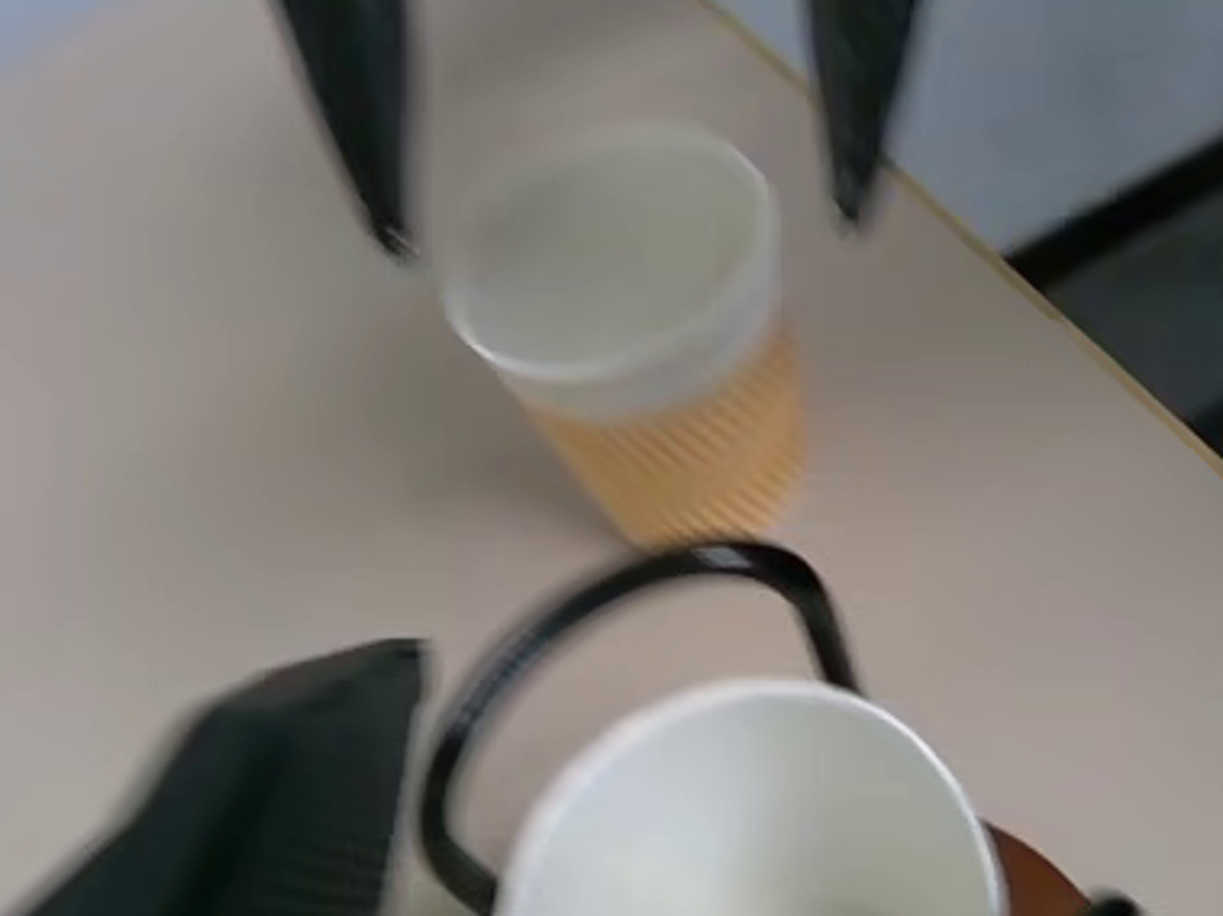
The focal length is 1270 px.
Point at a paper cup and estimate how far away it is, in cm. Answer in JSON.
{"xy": [692, 398], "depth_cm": 26.5}
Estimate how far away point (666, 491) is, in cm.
29.8
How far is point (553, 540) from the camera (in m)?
0.336
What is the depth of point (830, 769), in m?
0.200
